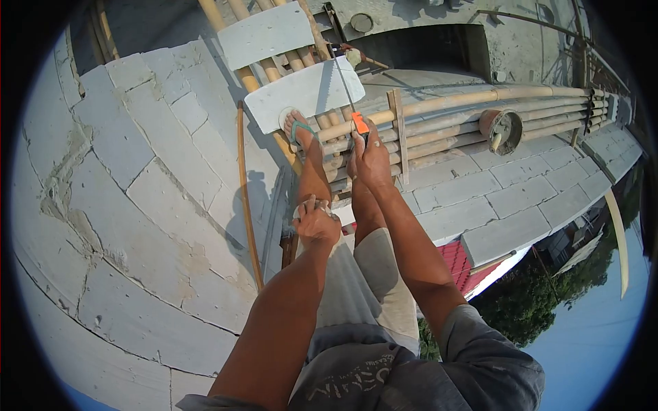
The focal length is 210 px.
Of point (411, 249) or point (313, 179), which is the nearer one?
point (411, 249)

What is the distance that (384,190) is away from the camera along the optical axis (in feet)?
1.416

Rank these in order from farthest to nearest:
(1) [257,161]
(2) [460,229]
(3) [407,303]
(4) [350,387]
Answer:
1. (1) [257,161]
2. (2) [460,229]
3. (3) [407,303]
4. (4) [350,387]

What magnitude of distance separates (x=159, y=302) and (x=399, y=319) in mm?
658

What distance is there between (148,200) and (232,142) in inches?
24.54

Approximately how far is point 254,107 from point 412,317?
2.987ft

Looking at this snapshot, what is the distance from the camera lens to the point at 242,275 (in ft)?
2.654

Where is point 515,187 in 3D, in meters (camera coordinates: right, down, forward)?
(1.122, -0.134, 0.944)

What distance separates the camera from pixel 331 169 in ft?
3.340

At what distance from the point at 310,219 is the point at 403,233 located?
9.36 inches

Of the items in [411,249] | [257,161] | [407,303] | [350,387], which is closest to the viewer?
[350,387]

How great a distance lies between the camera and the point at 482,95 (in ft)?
2.412

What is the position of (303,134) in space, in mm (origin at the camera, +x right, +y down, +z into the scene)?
(-124, -300, 805)

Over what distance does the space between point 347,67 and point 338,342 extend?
2.972ft

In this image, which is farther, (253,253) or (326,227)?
(253,253)

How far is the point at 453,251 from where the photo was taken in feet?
8.453

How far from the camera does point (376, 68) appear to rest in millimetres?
2809

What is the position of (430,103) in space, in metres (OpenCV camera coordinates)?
(0.417, -0.456, 0.765)

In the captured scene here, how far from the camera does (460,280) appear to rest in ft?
10.008

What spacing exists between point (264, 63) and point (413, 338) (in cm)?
107.7

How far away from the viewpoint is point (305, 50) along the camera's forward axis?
658 mm

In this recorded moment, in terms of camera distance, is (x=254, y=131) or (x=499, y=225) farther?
(x=254, y=131)

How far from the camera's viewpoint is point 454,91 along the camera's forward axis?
1.899 m
